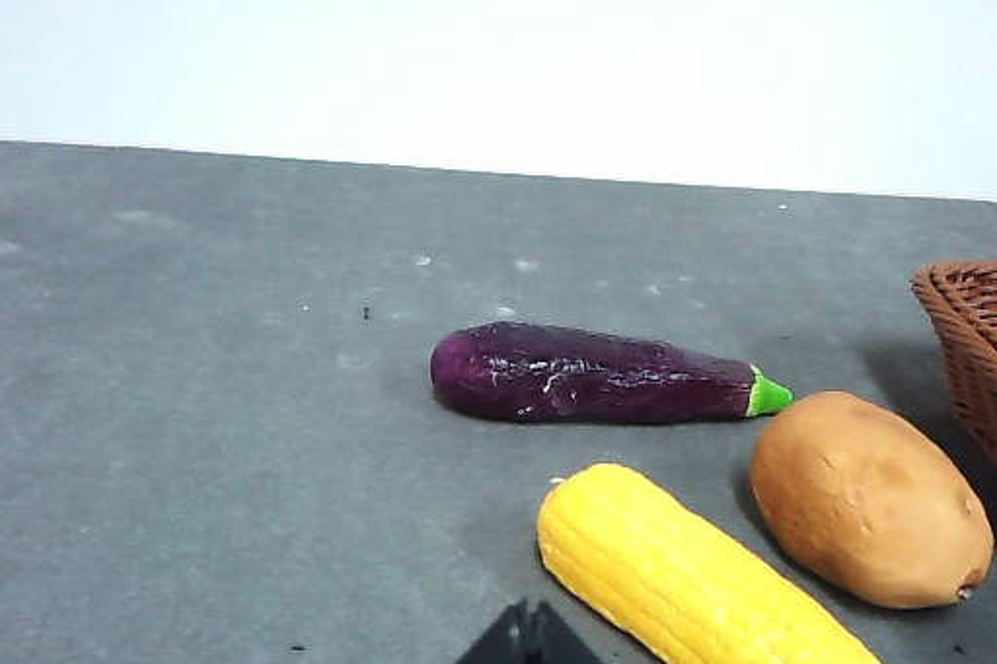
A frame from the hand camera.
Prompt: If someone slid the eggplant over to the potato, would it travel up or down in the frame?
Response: Down.

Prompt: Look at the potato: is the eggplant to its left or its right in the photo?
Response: Left.

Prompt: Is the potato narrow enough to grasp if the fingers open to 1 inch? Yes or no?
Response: No.

